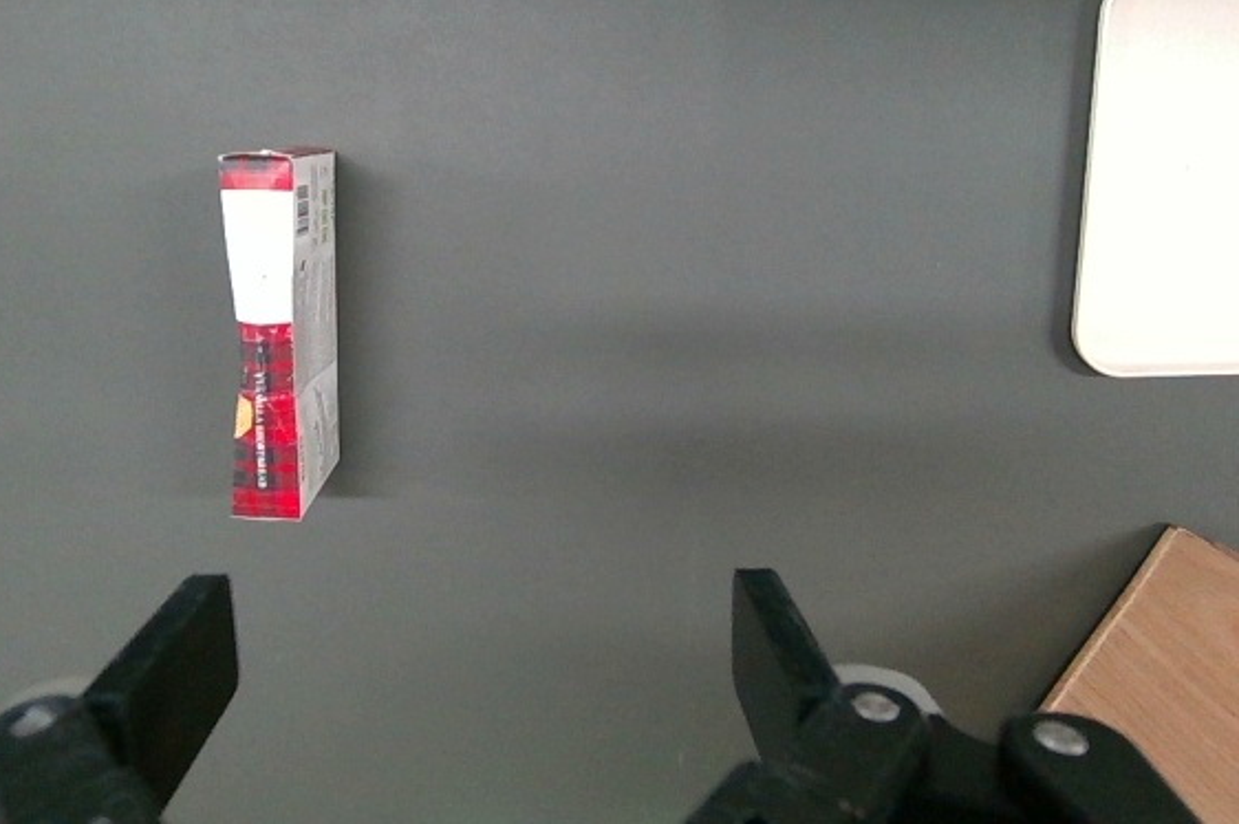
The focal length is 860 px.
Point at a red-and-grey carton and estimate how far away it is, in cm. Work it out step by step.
Location: (281, 331)
Edges: (277, 151), (283, 521)
Size in the image = sqrt((283 - 277)^2 + (521 - 151)^2) = 370 px
True size ≈ 20.1 cm
Depth = focal length * true size / size in the image = 860 * 20.1 / 370 = 46.7 cm
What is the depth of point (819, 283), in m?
0.543
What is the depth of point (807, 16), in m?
0.514
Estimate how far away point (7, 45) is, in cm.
50.8
